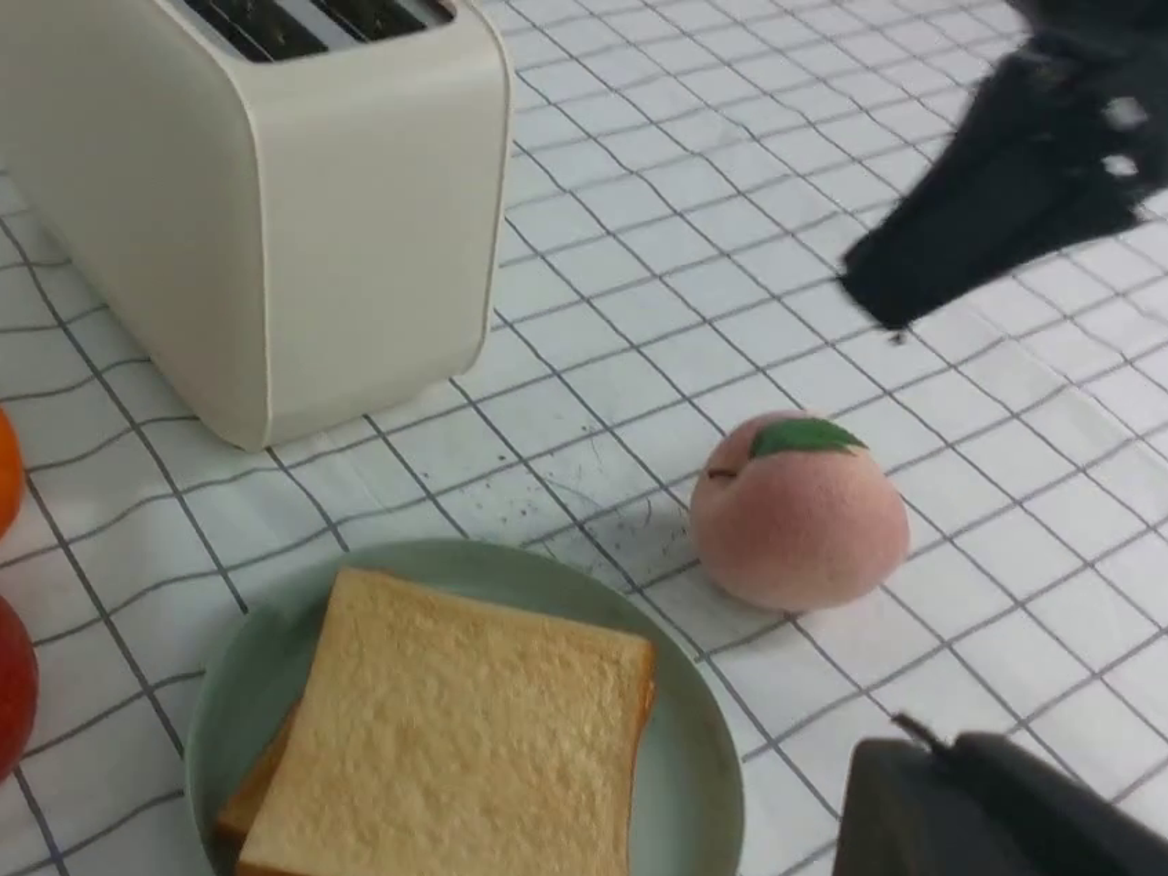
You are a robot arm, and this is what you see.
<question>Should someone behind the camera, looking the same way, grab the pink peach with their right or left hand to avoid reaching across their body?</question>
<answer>right</answer>
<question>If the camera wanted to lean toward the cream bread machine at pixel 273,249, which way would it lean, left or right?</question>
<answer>left</answer>
